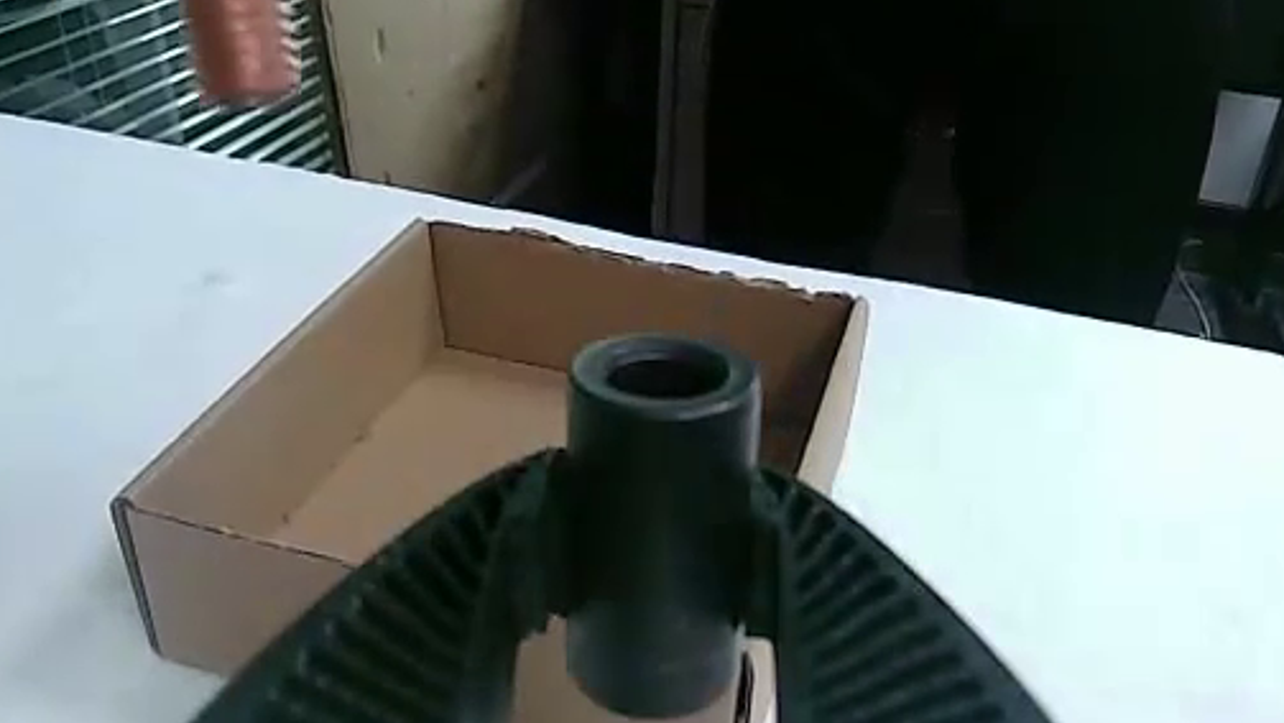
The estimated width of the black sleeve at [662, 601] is 0.019 meters.
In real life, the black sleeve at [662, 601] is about 0.044 meters long.
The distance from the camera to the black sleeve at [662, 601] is 0.127 meters.
